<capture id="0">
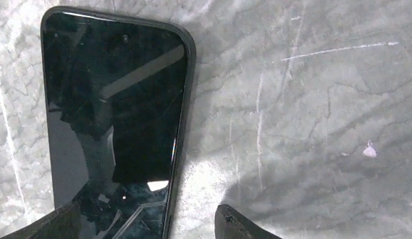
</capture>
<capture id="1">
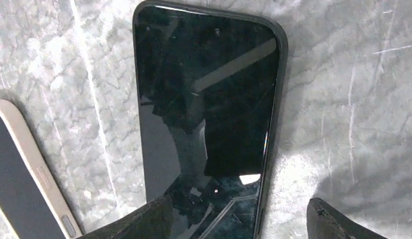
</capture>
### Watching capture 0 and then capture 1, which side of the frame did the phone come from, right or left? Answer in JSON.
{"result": "left"}

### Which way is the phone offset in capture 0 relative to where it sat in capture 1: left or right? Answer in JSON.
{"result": "left"}

